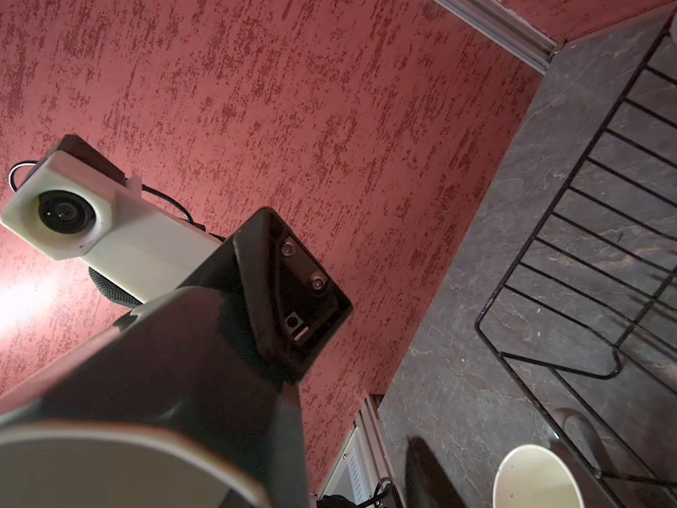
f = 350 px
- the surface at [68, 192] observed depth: 14.8 cm.
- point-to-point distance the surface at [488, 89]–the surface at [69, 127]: 74.6 cm.
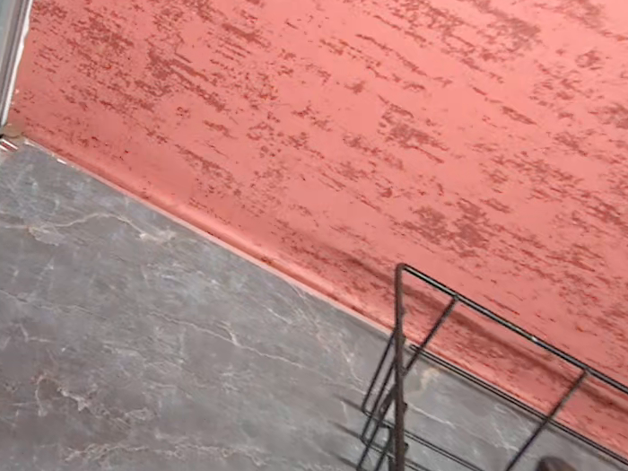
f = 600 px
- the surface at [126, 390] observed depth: 41.9 cm.
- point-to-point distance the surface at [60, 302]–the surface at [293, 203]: 22.9 cm.
